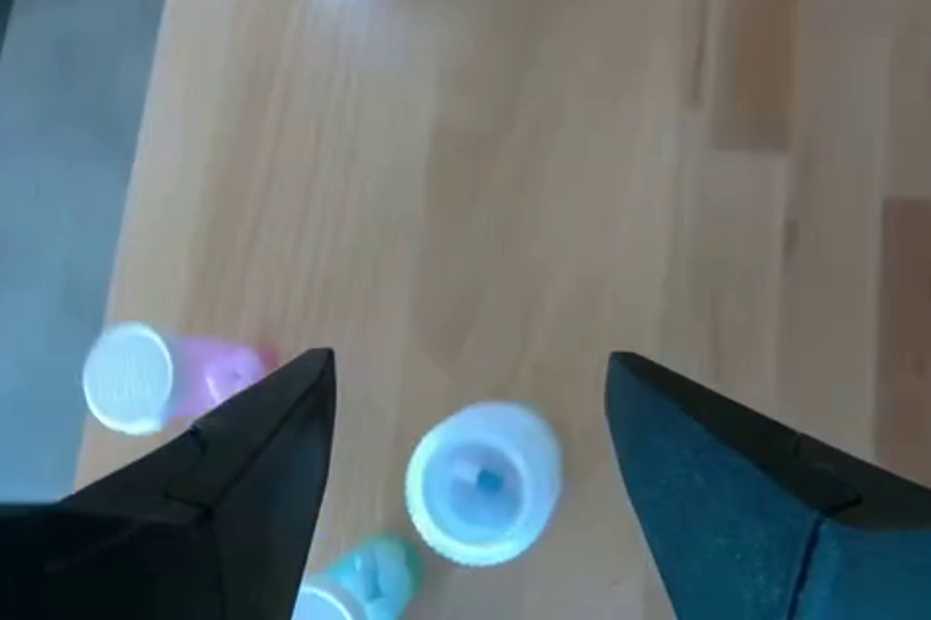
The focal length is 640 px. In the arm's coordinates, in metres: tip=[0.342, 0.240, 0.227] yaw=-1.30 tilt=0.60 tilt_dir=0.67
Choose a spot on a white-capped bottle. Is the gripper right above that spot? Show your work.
White-capped bottle: at (479, 483)
Where the gripper would land: (537, 390)
Offset right in the image ≈ -0.008 m
Offset up in the image ≈ -0.020 m
Image right, in the arm's axes = (cos(yaw), sin(yaw)) = (cos(-1.30), sin(-1.30)) = (0.267, -0.964)
Image up, in the arm's axes = (-sin(yaw), cos(yaw)) = (0.964, 0.267)
Move = offset right × image right + offset up × image up = -0.008 × (0.267, -0.964) + (-0.020) × (0.964, 0.267) = (-0.021, 0.002) m
New position = tip + move = (0.342, 0.240) + (-0.021, 0.002) = (0.321, 0.242) m
Distance to move = √((-0.021)² + 0.002²) = 0.021 m
Lined up (within 0.02 m)? 0.021 ≥ 0.02, so no
